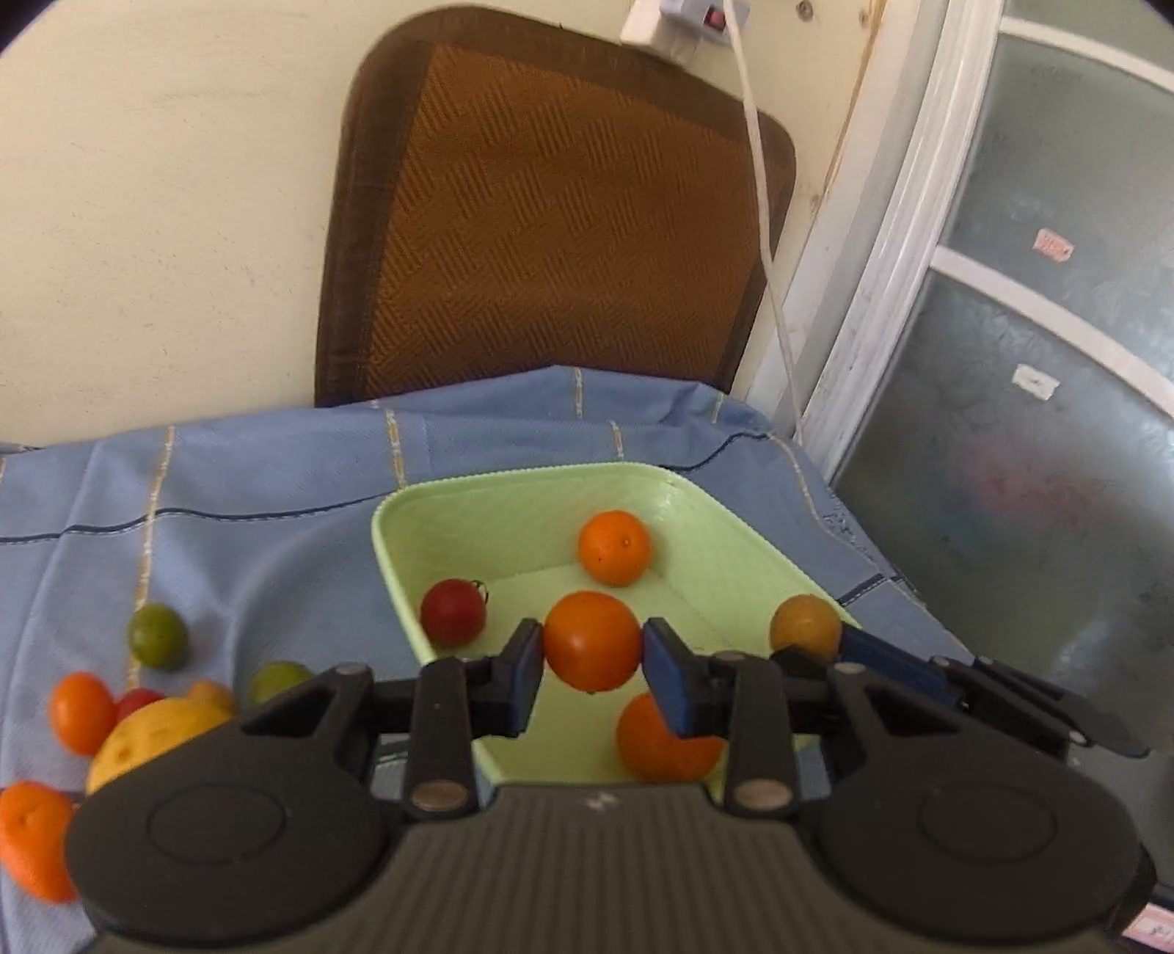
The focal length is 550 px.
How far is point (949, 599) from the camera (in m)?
0.433
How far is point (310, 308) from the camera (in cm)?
30.4
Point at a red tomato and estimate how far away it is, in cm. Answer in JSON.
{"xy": [454, 604], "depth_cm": 20.8}
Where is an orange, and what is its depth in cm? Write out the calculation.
Pixel: (613, 541)
Edges: (590, 520), (639, 576)
Span in pixels = sqrt((639 - 590)^2 + (576 - 520)^2) = 74 px
True span ≈ 3.7 cm
Distance from the camera = focal length * true span / span in pixels = 550 * 3.7 / 74 = 27.5 cm
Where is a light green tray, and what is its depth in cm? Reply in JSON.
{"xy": [507, 531], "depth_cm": 26.1}
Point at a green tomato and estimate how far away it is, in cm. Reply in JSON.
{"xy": [156, 634], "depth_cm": 15.5}
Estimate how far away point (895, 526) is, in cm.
47.7
